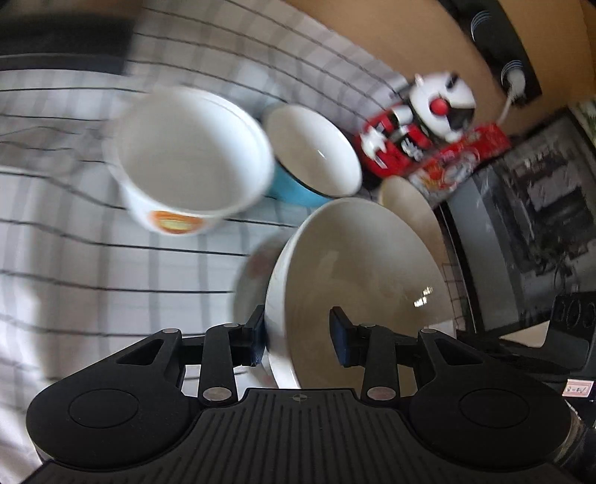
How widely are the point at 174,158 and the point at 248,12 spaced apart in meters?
0.196

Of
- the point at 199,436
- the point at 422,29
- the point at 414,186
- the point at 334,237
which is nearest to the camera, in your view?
the point at 199,436

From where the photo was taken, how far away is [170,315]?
0.225 metres

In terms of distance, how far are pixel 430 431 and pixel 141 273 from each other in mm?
247

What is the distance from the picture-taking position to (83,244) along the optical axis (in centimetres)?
19.2

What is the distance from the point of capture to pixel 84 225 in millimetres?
195

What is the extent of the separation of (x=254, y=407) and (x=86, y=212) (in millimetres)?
241

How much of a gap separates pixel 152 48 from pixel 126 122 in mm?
110

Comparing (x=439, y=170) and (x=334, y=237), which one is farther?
(x=439, y=170)

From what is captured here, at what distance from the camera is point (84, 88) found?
0.673 feet

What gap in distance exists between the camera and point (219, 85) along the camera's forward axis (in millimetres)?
280

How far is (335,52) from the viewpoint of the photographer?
31.2 cm

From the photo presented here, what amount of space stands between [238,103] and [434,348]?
32.7 centimetres

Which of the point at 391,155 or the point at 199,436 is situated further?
the point at 391,155

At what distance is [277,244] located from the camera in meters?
0.272

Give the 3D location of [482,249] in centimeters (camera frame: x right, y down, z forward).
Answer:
(38.2, 0.5, 48.9)

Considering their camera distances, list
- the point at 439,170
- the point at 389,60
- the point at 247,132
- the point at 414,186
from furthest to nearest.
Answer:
1. the point at 414,186
2. the point at 439,170
3. the point at 389,60
4. the point at 247,132

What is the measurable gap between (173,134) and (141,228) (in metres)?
0.096

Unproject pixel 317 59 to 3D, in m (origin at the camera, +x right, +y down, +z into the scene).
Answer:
(0.027, -0.260, 0.323)

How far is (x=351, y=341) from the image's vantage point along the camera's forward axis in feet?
0.348

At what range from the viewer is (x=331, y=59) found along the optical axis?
32.5 cm

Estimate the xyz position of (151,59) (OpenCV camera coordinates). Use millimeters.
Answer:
(-164, -208, 226)

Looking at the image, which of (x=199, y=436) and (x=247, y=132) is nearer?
(x=199, y=436)
